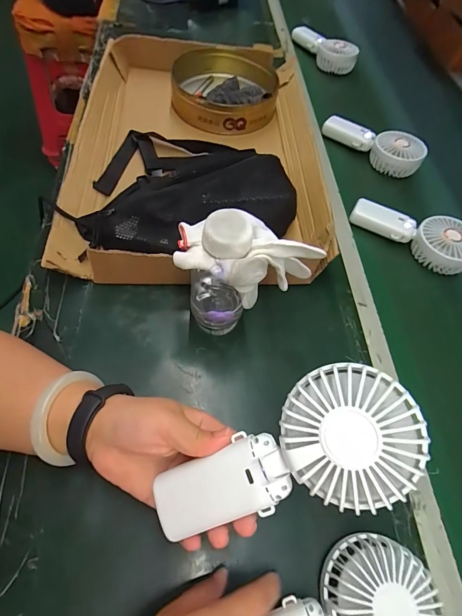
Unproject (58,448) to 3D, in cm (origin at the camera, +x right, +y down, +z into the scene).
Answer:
(-14.0, 11.4, 27.3)

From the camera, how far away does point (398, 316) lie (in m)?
0.542

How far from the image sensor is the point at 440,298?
20.07 inches

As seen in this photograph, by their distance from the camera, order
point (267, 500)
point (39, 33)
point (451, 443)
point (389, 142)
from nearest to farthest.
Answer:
point (267, 500), point (451, 443), point (389, 142), point (39, 33)

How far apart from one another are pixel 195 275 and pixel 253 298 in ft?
0.235

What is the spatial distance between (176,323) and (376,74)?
3.104 feet

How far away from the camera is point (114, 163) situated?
52.1cm

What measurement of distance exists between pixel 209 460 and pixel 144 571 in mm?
142

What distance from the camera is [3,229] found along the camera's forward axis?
51.49 inches

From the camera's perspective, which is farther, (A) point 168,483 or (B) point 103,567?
(B) point 103,567

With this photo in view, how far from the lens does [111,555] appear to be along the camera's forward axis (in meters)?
0.289

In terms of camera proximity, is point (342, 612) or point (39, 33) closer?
point (342, 612)

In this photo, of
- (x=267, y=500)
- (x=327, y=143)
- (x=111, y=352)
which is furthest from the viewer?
(x=327, y=143)

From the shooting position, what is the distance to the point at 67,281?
1.325 feet

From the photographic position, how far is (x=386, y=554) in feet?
0.894

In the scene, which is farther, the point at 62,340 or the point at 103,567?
the point at 62,340

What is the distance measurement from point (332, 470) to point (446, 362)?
41.0cm

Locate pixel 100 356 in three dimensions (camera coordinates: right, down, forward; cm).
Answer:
(-14.3, 5.3, 36.7)

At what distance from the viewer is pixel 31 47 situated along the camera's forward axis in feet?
3.374

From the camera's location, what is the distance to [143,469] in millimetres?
255

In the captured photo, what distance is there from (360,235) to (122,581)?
1.713ft

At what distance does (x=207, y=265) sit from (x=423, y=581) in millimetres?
302

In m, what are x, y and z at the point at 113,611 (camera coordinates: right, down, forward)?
(-0.095, 0.244, 0.270)
